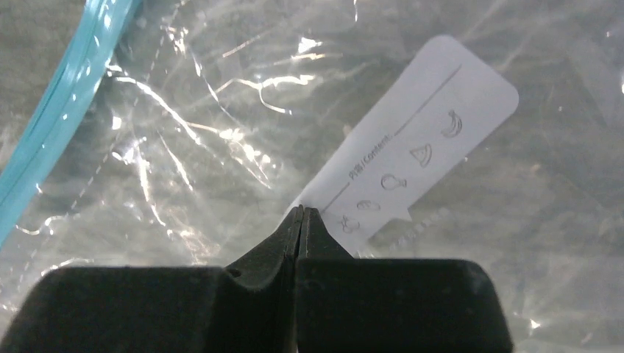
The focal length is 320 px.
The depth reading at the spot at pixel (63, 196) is 6.0 in.
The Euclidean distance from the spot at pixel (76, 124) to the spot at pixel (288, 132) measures 3.6 in.
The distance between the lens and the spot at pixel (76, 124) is 5.3 in.
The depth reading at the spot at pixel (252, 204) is 6.0 in.
